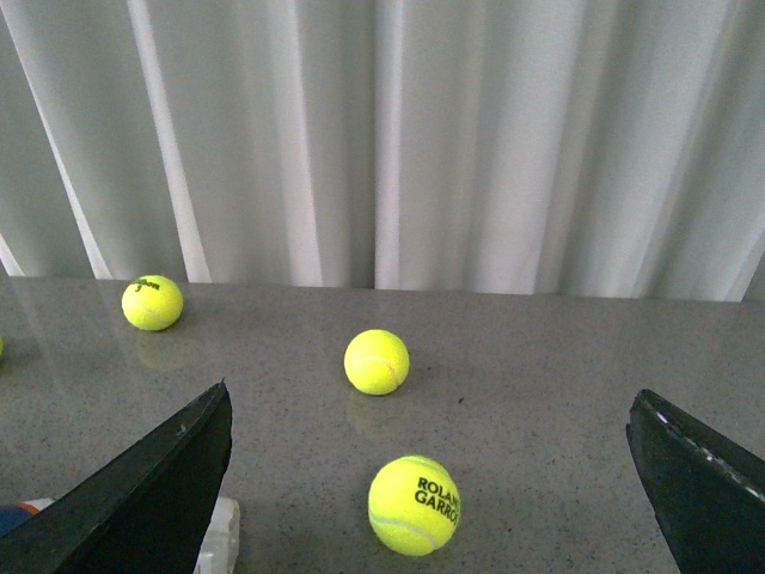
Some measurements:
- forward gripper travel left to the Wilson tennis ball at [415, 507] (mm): 137
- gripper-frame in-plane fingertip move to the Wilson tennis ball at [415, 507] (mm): 14 right, then 227 down
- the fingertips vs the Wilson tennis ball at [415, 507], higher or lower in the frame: higher
